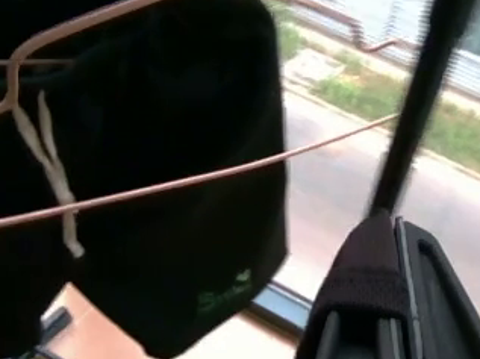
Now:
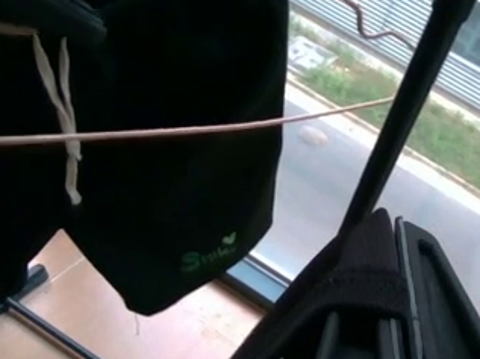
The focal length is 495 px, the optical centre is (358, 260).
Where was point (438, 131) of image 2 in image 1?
[453, 129]
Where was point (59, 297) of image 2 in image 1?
[84, 339]
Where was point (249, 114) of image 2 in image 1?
[249, 141]
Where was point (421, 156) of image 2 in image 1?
[438, 156]
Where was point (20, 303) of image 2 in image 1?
[46, 349]
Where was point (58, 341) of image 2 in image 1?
out of view
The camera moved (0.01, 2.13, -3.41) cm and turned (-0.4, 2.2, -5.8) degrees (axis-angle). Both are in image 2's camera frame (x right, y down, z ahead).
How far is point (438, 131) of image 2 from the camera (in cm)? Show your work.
In image 1: (453, 129)
Lens distortion: small
Without the rotation = (453, 129) rotated by (0.4, -2.2, 5.8) degrees = (446, 136)
Disparity in x = 446 − 438 = 8 px, too small to triangulate
Depth by eye ≈ 108.7 cm
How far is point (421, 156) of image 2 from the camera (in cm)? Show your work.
In image 1: (438, 156)
Lens distortion: small
Without the rotation = (438, 156) rotated by (0.4, -2.2, 5.8) degrees = (429, 161)
Disparity in x = 429 − 421 = 8 px, too small to triangulate
Depth by eye ≈ 113.9 cm
